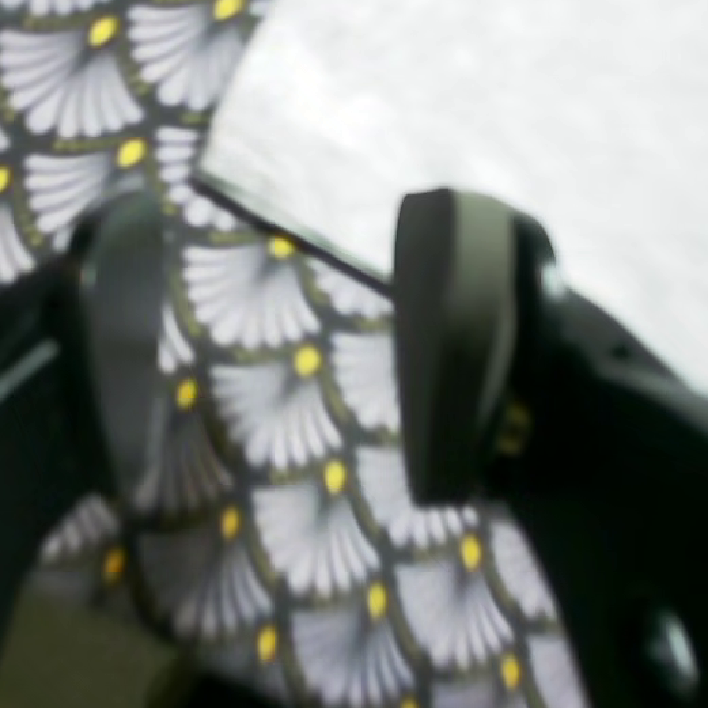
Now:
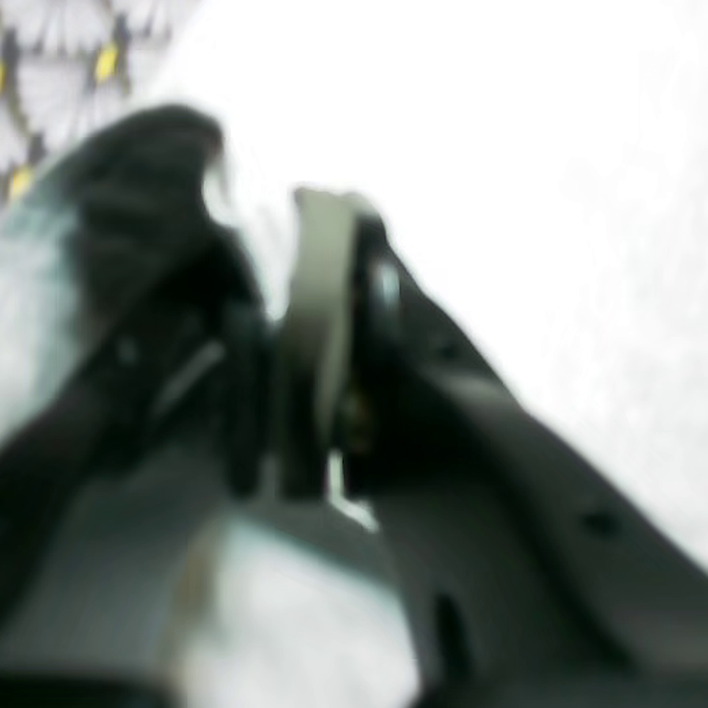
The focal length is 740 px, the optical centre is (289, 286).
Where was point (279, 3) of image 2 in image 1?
out of view
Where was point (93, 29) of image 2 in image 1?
out of view
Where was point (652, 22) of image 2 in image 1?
out of view
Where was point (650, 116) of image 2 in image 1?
out of view
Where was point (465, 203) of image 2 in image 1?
out of view
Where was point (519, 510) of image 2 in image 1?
on the gripper
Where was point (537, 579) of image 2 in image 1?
on the gripper
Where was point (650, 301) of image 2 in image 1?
out of view
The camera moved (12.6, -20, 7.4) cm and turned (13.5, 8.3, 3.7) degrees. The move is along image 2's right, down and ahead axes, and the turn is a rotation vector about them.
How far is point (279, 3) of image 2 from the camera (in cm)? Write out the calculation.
Match in image 1: out of view, so can't triangulate
Depth ≈ 21.0 cm
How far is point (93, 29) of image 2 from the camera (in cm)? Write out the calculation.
Match in image 1: out of view, so can't triangulate
Depth ≈ 19.2 cm
